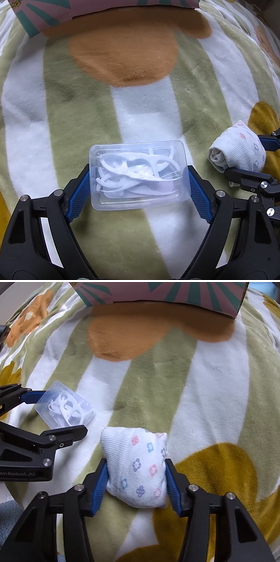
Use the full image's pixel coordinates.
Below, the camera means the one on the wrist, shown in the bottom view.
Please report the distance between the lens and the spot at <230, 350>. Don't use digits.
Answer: eleven centimetres
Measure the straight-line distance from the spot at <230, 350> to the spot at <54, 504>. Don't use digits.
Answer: twenty-two centimetres
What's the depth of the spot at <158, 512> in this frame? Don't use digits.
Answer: ten centimetres
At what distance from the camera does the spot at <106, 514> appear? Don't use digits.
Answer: eleven centimetres
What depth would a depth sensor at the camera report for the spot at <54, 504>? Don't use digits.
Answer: six centimetres
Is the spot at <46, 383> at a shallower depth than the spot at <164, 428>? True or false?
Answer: false
